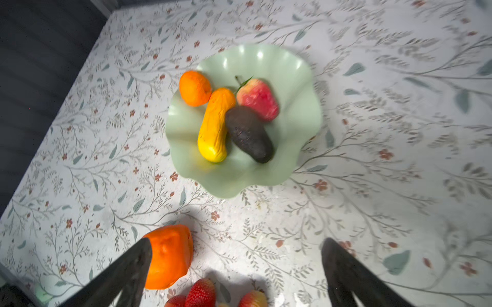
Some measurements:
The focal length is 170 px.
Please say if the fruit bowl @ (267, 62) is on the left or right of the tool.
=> right
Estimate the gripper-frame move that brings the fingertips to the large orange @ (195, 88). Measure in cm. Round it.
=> 6 left, then 5 up, then 21 forward
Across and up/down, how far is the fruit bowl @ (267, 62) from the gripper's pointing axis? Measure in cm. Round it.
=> 5 right, then 8 up
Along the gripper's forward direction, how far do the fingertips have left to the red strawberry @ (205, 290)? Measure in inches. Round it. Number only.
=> 2
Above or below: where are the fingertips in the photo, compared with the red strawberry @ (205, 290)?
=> above
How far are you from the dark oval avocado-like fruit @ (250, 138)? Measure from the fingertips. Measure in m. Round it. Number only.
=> 0.16
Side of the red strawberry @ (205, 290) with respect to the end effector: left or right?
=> left
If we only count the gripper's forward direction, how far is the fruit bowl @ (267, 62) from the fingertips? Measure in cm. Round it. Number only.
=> 23
